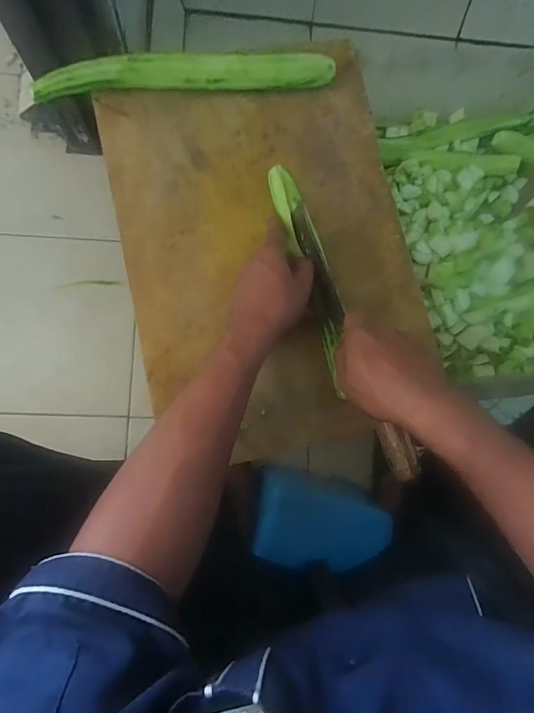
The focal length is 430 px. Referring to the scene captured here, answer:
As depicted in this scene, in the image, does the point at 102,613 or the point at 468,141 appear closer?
the point at 102,613

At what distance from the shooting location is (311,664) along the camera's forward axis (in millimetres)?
277

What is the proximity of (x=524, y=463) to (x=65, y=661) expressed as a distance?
0.998 feet

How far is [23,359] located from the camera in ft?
2.391

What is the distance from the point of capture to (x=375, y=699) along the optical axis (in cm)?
24.7

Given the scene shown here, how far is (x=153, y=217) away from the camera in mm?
499

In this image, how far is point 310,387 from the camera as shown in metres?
0.480

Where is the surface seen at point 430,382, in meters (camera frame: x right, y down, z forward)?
(0.130, 0.021, 0.339)

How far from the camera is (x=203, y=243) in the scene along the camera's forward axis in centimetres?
49.5

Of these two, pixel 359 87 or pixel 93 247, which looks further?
pixel 93 247

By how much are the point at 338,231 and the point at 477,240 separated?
24.0cm

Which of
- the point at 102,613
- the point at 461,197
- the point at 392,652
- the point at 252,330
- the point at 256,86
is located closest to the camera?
the point at 102,613

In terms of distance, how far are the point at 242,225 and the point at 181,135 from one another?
0.432 feet

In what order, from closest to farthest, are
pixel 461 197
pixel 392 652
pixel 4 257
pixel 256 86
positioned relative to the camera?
pixel 392 652 → pixel 256 86 → pixel 461 197 → pixel 4 257

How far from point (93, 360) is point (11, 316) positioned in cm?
15.5

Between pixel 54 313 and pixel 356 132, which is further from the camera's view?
pixel 54 313

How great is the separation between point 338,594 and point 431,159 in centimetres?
57.9

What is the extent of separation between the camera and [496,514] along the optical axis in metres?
0.308

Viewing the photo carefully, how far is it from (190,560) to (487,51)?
0.751 m

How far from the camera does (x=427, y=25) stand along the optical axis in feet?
2.761

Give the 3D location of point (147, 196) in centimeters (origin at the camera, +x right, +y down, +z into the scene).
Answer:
(-14.1, -18.8, 50.2)

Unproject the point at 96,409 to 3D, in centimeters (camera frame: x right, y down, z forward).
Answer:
(-29.0, 9.0, 72.4)

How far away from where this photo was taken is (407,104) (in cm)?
64.0
